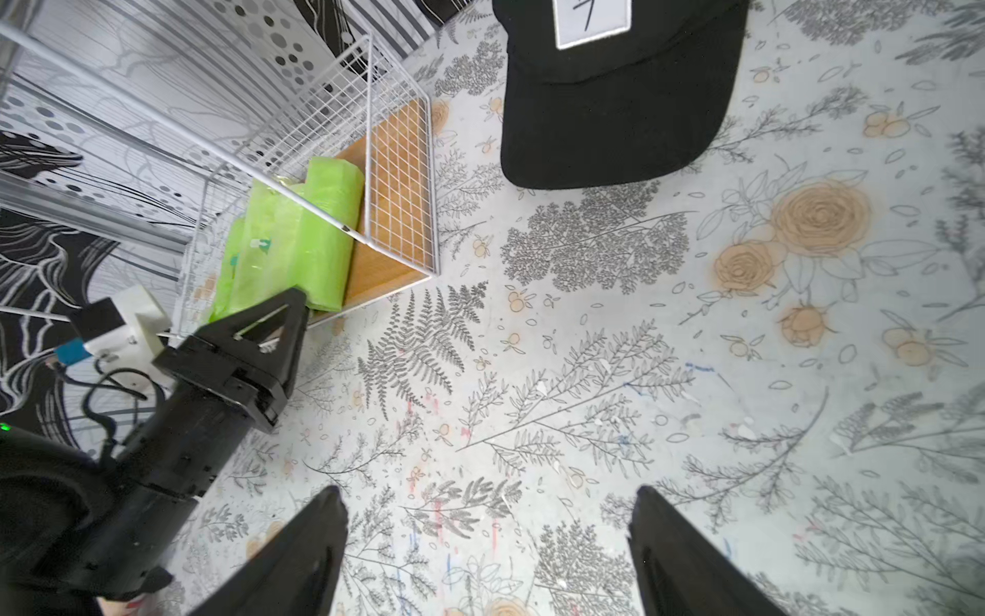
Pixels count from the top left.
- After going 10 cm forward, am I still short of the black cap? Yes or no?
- yes
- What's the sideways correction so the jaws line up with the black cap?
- 8.3 cm right
